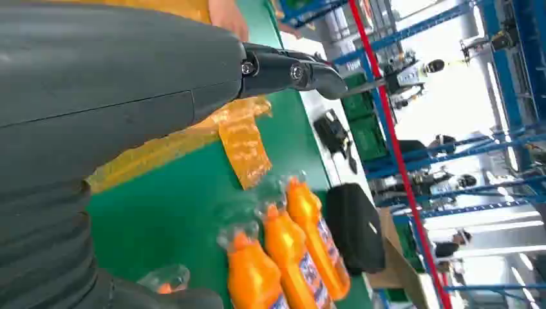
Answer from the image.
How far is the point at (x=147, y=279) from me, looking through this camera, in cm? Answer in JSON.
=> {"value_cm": 28.9}
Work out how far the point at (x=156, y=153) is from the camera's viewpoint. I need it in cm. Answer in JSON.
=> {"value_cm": 35.8}
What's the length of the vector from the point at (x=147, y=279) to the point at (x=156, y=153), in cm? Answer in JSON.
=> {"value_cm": 15.2}
